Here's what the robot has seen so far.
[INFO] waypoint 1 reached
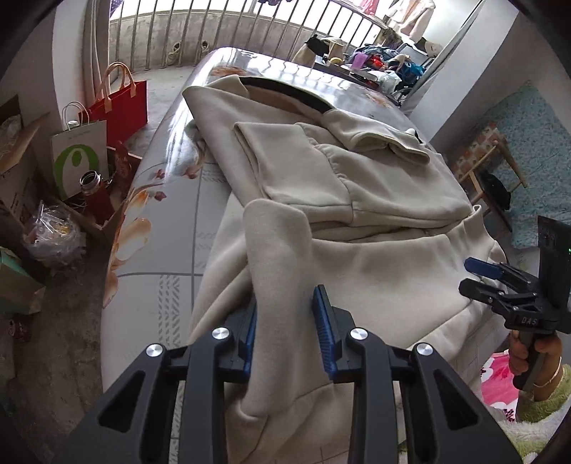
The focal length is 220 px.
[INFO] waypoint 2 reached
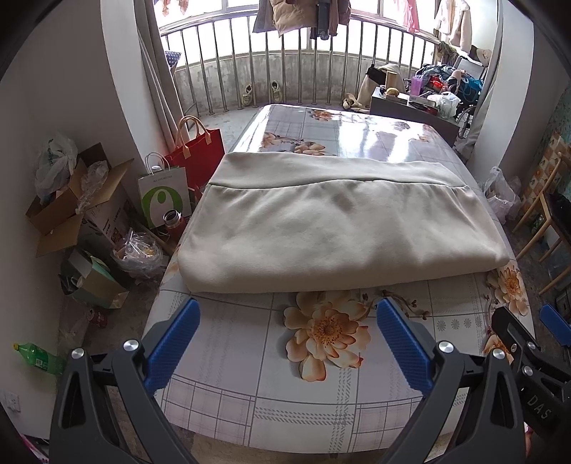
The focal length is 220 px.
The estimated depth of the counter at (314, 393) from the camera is 7.0 inches.
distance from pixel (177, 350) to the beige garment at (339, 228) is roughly 8.4 inches
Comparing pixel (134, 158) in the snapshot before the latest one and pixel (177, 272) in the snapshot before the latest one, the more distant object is pixel (134, 158) in the snapshot before the latest one.
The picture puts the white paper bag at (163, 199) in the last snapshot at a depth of 33.1 inches.
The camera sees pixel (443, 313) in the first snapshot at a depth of 5.9 inches.
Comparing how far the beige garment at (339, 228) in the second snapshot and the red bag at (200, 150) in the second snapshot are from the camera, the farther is the red bag.
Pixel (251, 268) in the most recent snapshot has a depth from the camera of 9.2 inches.
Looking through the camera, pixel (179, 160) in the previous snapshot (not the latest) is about 6.4 inches away.
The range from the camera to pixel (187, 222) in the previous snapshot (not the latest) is 5.4 inches.
